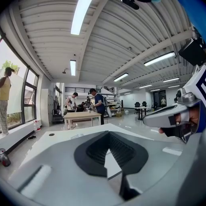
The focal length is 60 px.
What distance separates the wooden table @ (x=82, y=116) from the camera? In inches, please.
61.7 inches.
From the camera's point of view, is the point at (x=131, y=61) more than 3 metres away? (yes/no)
No.
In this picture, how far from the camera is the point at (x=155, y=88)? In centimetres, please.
458.2 centimetres.
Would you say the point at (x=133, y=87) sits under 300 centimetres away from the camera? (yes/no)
No.
